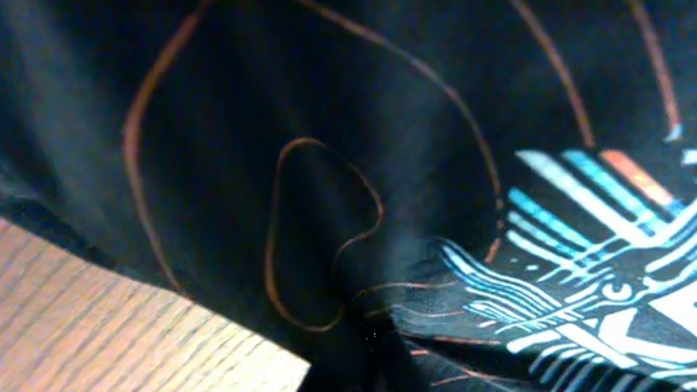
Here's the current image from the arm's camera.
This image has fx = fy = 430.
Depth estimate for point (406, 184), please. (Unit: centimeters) About 8.6 cm
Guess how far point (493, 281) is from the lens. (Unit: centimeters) About 9.7 cm
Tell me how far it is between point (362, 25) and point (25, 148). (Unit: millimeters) About 65 mm
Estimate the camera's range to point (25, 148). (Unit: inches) About 3.1 in
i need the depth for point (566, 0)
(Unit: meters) About 0.069 m
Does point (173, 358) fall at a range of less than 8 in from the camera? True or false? True
